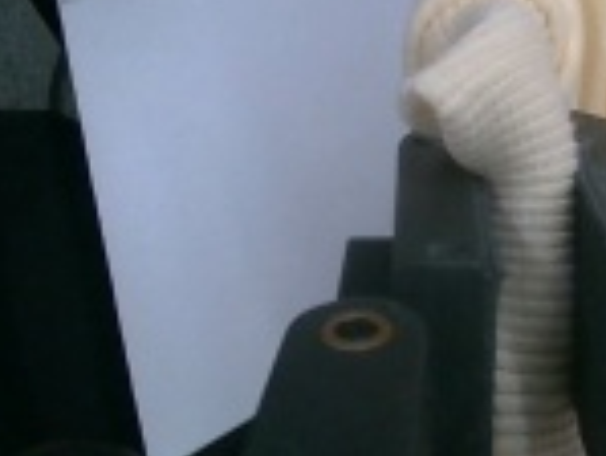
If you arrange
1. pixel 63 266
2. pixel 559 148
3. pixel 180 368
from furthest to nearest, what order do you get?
pixel 63 266 > pixel 180 368 > pixel 559 148

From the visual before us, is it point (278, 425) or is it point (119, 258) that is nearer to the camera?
point (278, 425)

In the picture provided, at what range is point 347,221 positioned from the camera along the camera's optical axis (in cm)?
20.2

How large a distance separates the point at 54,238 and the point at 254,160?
4.17 inches

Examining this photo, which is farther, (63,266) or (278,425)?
(63,266)

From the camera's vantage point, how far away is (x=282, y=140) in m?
0.213

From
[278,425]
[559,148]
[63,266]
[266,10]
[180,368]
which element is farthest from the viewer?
[63,266]

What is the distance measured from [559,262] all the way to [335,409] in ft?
0.121

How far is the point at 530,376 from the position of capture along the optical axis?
0.298 ft

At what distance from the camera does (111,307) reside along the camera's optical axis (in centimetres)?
27.6

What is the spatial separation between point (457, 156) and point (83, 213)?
221 millimetres

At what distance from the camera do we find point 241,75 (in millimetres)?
223

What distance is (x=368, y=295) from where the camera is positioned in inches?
3.32

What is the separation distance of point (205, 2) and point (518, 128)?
6.25 inches

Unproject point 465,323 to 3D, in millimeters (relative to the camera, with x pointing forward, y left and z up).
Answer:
(79, -15, -9)

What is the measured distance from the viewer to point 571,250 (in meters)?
0.091

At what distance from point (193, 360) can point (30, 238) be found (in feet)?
0.399

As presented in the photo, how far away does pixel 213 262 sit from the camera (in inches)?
7.96

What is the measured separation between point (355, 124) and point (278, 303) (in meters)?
0.048

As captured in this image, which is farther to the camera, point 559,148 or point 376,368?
point 559,148

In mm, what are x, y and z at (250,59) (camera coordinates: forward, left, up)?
(225, 13, 43)

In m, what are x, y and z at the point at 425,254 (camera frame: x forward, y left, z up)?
(0.081, -0.011, -0.002)

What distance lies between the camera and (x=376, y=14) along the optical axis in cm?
22.6
